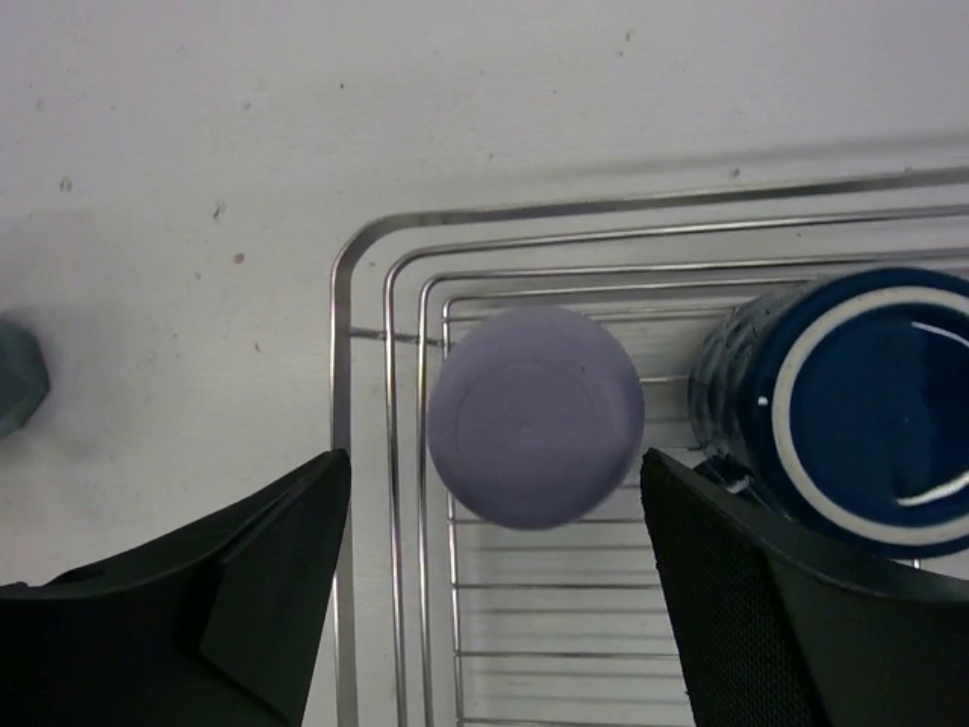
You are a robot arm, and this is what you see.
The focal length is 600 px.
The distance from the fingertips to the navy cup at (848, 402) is 0.10 meters.
